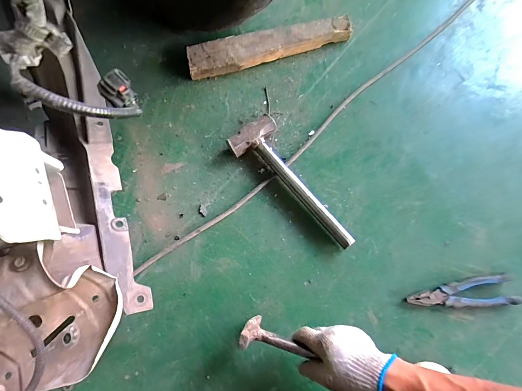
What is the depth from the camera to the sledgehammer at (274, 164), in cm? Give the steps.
Edges: (257, 118), (345, 249)
Physical span across the line of sight ≈ 31.9 cm
Span in the image = √((345 - 257)² + (249 - 118)²) = 158 px
Focal length ≈ 300 px
Distance from the camera = focal length · physical span / span in the image = 300 · 31.9 / 158 = 60.6 cm
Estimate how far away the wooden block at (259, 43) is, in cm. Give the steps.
Edges: (188, 64), (352, 26)
Physical span across the line of sight ≈ 38.8 cm
Span in the image = √((352 - 188)² + (64 - 26)²) = 168 px
Distance from the camera = focal length · physical span / span in the image = 300 · 38.8 / 168 = 69.3 cm
